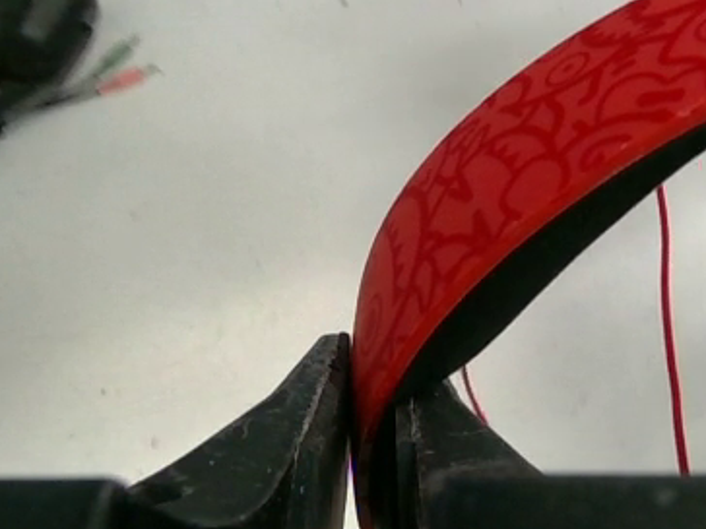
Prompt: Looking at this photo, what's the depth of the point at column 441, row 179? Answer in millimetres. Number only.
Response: 101

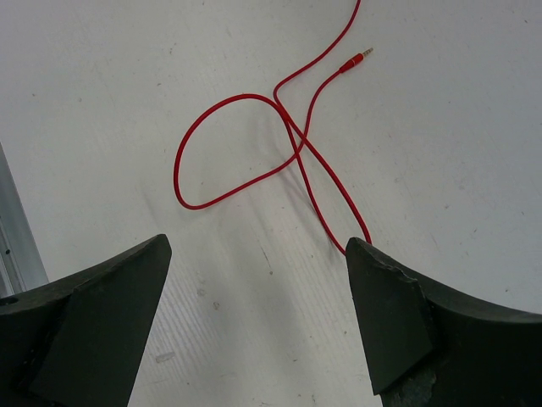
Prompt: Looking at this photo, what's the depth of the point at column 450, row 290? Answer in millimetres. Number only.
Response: 90

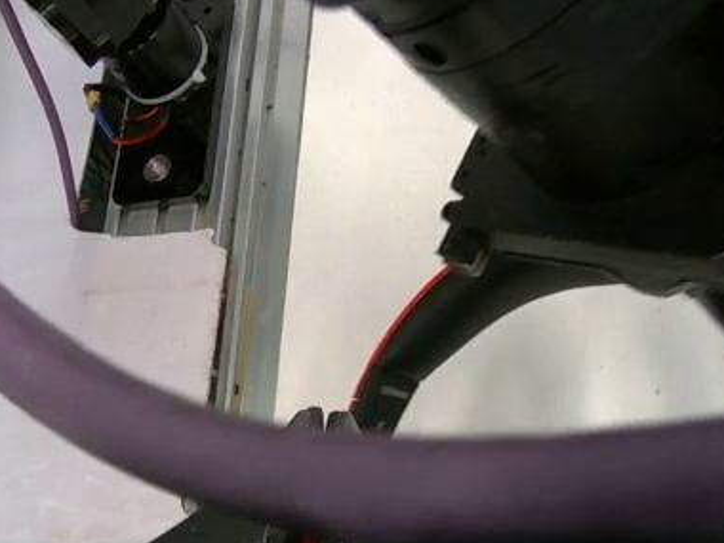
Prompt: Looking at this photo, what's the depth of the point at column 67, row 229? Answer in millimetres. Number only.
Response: 519

